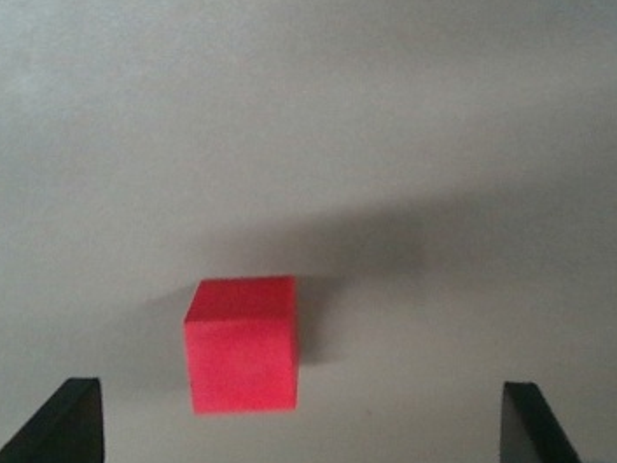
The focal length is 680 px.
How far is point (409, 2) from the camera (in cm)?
21.7
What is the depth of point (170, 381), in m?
0.248
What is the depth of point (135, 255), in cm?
23.6
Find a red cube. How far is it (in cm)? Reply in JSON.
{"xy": [242, 322], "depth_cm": 20.4}
